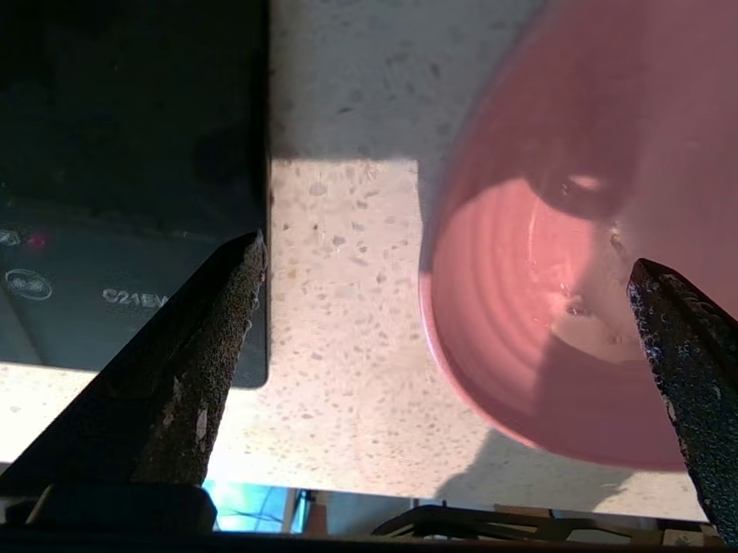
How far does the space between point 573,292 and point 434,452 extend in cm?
10.9

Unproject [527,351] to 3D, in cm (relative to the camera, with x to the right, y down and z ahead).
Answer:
(5.2, 2.5, 16.0)

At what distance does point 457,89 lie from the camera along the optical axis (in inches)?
4.43

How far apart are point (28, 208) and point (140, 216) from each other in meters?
0.03

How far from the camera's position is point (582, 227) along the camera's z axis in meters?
0.14

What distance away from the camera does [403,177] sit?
0.13 metres

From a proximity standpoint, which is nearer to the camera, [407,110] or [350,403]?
[407,110]

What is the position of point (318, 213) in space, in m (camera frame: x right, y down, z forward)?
(-0.013, -0.017, 0.136)

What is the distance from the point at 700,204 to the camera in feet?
0.44

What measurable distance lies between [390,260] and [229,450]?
127mm

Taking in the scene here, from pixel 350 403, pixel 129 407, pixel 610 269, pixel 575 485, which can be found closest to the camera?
pixel 129 407

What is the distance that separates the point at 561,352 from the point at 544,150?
7.9 cm

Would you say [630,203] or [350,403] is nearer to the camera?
[630,203]

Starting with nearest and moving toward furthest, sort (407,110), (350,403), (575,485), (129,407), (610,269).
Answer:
(129,407) < (407,110) < (610,269) < (350,403) < (575,485)

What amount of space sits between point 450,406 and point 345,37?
0.14 metres

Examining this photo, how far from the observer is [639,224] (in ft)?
0.46

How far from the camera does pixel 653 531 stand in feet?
1.34

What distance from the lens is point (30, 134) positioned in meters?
0.12

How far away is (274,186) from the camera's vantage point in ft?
0.43

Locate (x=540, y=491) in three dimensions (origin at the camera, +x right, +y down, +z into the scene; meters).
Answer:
(0.090, 0.114, 0.257)

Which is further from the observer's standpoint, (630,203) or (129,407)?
(630,203)

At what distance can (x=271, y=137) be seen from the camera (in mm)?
121

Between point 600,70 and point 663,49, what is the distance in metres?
0.01
